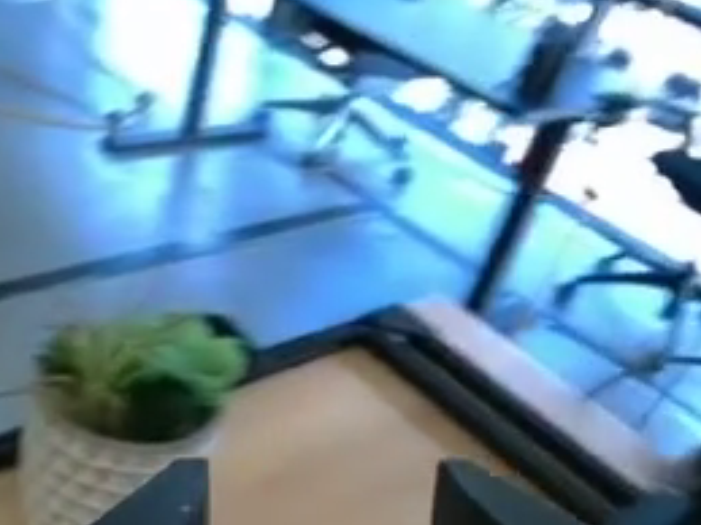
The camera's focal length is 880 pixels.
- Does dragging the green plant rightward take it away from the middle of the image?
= no
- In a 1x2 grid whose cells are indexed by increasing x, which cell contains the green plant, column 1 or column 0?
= column 0
